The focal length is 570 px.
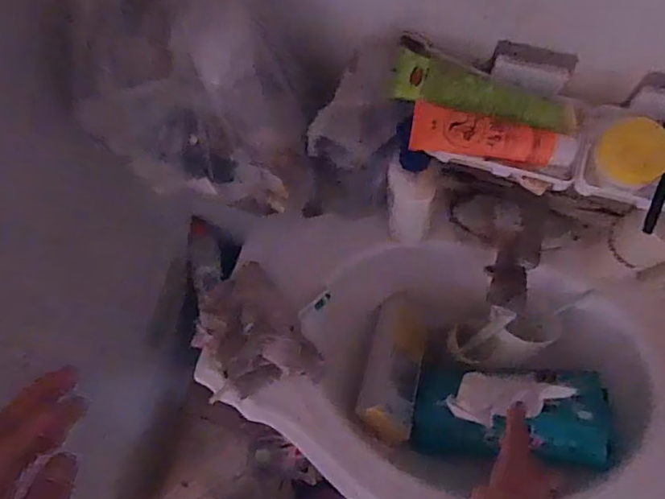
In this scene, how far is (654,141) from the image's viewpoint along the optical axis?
1.546ft

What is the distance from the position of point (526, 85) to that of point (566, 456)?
0.389m

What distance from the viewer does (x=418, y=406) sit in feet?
2.241

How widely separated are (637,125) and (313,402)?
424 mm

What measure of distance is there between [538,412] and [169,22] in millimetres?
521

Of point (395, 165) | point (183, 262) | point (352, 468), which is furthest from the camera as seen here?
point (183, 262)

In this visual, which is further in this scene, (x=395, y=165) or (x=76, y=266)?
(x=76, y=266)

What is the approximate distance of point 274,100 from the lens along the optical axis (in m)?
0.506

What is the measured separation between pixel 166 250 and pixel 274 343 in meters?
0.500

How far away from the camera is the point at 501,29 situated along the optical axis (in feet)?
1.644

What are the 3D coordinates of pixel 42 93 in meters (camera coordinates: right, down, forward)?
(-0.304, -0.163, 0.594)

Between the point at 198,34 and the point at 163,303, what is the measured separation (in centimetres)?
71.0

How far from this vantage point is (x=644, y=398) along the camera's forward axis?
0.631 metres

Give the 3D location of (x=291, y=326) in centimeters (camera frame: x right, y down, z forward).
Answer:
(-4.6, 8.5, 62.4)

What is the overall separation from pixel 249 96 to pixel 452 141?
0.596 feet

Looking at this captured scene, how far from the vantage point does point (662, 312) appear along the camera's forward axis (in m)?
0.627

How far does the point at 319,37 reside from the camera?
0.493m

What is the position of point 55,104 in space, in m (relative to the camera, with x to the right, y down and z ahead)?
(-0.302, -0.158, 0.618)

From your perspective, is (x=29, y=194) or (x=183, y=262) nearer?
(x=29, y=194)

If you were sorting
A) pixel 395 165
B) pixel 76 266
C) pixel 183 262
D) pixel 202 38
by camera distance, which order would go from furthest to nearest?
pixel 183 262 > pixel 76 266 > pixel 395 165 > pixel 202 38

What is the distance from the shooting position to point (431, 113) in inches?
19.35

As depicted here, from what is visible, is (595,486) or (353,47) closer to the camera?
(353,47)

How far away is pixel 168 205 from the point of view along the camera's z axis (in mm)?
1004
